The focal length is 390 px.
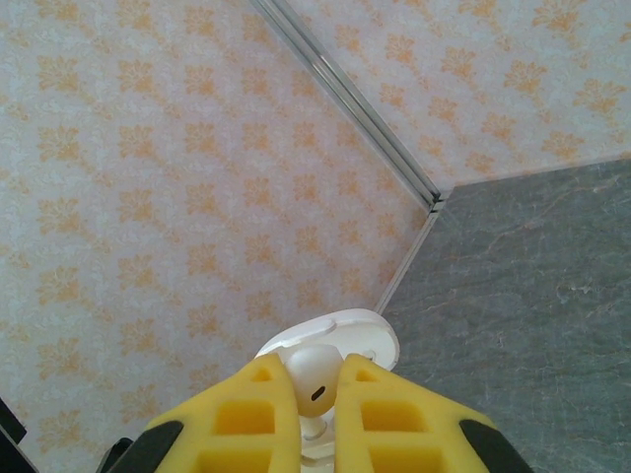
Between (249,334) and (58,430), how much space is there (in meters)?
0.279

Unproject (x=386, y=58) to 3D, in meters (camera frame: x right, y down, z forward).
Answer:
(0.112, -0.290, 0.637)

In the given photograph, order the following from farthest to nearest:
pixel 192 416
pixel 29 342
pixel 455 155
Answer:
1. pixel 455 155
2. pixel 29 342
3. pixel 192 416

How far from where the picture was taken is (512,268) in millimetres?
530

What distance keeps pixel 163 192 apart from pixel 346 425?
22.50 inches

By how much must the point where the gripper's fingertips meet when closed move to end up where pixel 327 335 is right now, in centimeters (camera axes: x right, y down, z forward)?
(0.2, -0.6, 1.6)

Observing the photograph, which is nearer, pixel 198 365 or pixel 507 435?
pixel 507 435

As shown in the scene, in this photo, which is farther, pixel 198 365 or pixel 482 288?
pixel 198 365

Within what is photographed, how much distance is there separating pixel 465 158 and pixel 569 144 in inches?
6.90

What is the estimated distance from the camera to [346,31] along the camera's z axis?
63.9 cm

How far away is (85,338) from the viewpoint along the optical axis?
1.695 feet

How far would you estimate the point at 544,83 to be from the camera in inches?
20.42

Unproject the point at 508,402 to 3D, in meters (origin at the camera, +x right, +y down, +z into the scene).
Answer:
(0.203, 0.182, 0.411)

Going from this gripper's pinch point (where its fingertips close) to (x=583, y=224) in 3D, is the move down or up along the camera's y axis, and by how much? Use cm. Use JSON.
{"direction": "up", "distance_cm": 4.7}

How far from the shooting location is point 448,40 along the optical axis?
0.551 m

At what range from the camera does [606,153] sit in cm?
54.1

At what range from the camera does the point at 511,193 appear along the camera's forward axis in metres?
0.635

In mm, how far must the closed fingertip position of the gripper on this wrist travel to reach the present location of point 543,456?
377

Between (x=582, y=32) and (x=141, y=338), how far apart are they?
0.693 metres

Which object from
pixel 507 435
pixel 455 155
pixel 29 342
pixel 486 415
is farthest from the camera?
pixel 455 155

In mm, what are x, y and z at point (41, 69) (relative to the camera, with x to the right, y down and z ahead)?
(-365, -215, 502)

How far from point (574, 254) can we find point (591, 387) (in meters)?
0.173

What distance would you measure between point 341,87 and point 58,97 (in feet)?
1.481

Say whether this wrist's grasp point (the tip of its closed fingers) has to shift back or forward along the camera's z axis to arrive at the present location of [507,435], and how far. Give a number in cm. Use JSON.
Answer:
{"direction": "forward", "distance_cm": 29.7}

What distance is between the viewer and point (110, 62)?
54.3cm

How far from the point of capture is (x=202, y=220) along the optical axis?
603 millimetres

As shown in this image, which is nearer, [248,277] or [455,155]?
[248,277]
